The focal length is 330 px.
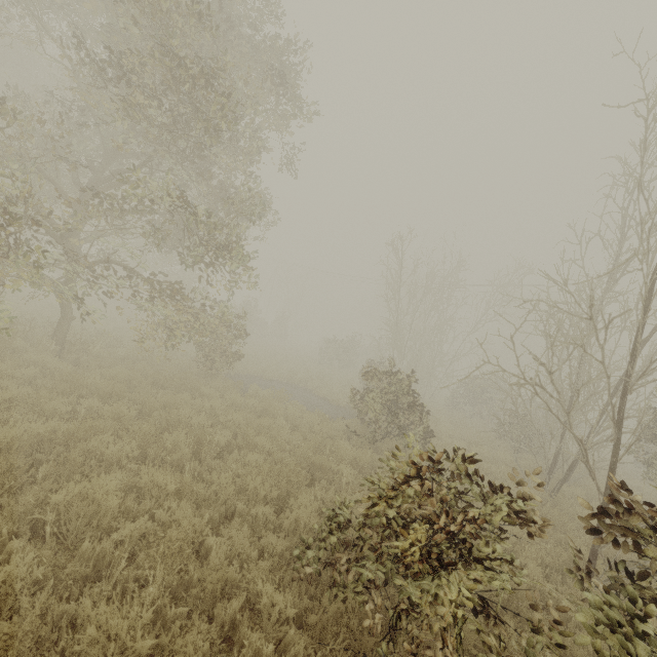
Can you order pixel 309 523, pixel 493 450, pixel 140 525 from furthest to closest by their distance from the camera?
pixel 493 450 > pixel 309 523 > pixel 140 525

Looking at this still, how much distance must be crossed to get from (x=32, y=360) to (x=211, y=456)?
5688 millimetres

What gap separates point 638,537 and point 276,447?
6.13m

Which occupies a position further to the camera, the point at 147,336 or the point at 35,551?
the point at 147,336

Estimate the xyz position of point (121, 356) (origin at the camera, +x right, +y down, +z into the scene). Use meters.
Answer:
(-7.63, 1.04, 12.12)

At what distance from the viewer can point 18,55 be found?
1723 cm

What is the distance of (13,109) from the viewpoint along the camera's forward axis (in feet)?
23.1

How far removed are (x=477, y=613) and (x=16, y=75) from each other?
91.0ft

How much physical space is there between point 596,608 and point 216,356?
12.2 metres

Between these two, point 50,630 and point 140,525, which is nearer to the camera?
point 50,630

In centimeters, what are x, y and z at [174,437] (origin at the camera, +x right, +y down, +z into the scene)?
(-289, 204, 614)

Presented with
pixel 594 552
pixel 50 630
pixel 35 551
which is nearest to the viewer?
pixel 50 630

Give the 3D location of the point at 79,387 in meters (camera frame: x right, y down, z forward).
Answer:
(-5.82, 1.38, 7.68)

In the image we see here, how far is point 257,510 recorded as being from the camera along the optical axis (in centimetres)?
506

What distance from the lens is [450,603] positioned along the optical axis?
267cm

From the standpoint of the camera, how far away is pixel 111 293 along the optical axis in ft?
30.8

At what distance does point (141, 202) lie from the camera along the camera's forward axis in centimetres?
896

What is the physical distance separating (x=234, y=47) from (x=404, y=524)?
13638 mm

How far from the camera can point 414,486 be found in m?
3.12

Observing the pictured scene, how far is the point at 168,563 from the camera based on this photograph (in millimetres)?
3404

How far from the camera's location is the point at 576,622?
4.76 m

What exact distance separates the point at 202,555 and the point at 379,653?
233 cm

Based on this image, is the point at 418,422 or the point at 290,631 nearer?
the point at 290,631
